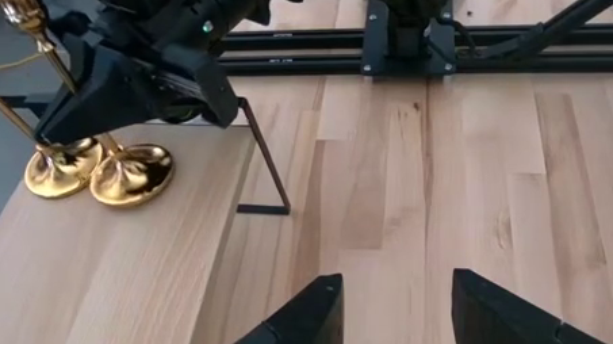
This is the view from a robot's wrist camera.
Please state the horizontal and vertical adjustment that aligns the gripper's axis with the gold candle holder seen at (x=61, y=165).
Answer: 25.8 centimetres left, then 2.8 centimetres down
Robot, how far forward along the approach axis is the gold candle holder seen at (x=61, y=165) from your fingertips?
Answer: 25.3 centimetres
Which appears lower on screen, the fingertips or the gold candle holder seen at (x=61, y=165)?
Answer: the fingertips
